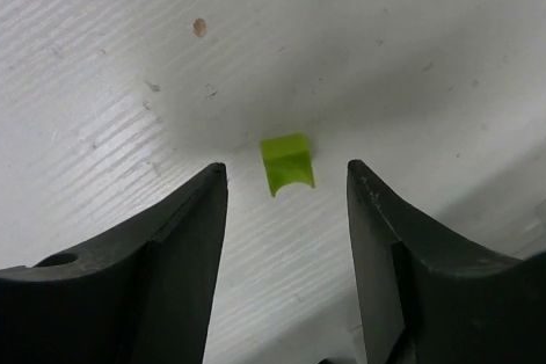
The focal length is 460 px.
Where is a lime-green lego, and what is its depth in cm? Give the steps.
Pixel: (285, 154)
Edges: (282, 137), (292, 182)
Apparent size = √((292 − 282)² + (182 − 137)²) = 46 px
Actual size ≈ 1.7 cm
Depth = focal length × actual size / apparent size = 460 × 1.7 / 46 = 17.0 cm
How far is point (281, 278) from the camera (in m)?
0.19
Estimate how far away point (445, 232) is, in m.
0.09
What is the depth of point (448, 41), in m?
0.16
